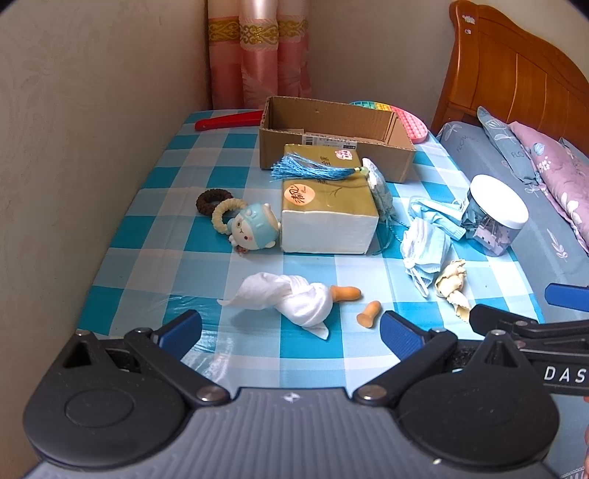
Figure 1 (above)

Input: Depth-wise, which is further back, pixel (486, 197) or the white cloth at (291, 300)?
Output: pixel (486, 197)
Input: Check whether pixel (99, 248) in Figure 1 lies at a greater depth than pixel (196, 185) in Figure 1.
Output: no
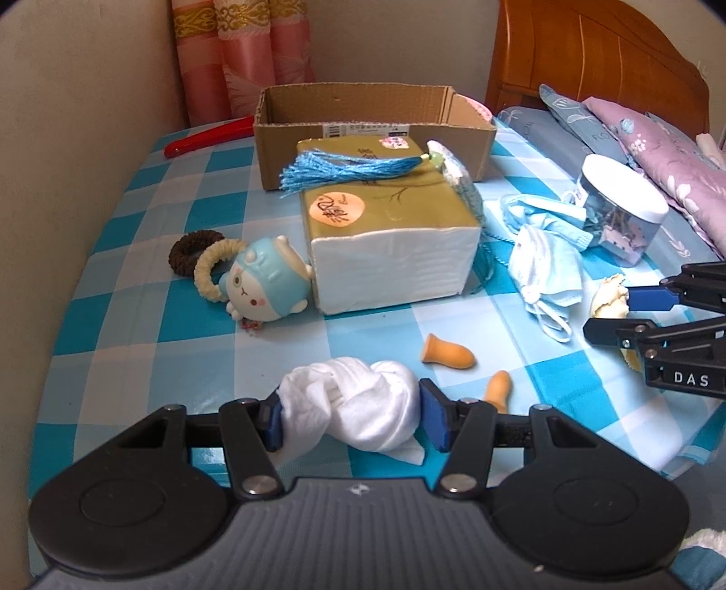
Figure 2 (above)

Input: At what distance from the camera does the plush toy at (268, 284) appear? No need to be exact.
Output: roughly 174 millimetres
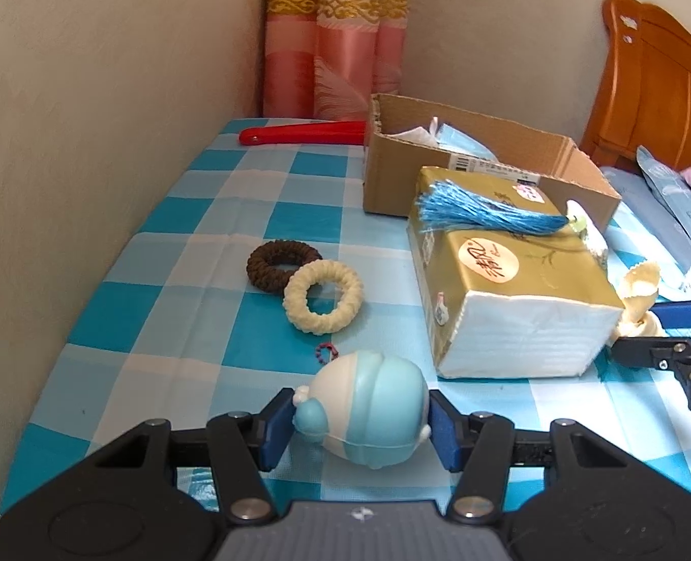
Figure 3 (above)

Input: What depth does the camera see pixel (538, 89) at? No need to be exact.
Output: roughly 1008 millimetres
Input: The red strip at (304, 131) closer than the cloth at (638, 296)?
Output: no
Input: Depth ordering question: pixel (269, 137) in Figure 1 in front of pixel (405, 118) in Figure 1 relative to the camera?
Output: yes
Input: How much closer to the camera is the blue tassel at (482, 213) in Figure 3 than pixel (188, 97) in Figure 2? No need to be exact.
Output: 304 millimetres
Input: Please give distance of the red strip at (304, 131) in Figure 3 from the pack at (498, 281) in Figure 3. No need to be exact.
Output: roughly 334 millimetres
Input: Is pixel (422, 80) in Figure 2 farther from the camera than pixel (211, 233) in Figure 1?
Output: yes
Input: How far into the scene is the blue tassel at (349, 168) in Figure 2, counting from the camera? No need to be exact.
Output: roughly 197 millimetres
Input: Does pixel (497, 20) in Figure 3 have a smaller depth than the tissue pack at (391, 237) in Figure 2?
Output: no
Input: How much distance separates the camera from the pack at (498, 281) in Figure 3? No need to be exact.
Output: roughly 157 millimetres
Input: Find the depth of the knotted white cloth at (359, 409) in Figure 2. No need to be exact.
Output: roughly 131 millimetres
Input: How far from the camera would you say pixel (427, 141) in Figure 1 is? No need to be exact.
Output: roughly 527 millimetres
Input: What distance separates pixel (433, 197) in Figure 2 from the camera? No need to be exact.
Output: roughly 188 millimetres
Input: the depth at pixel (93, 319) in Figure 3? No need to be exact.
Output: roughly 199 millimetres
